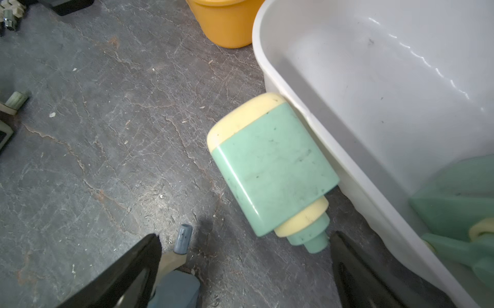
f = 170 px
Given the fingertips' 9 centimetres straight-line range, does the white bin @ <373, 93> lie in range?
nope
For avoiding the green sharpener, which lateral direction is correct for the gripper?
left
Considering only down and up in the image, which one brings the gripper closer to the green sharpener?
up
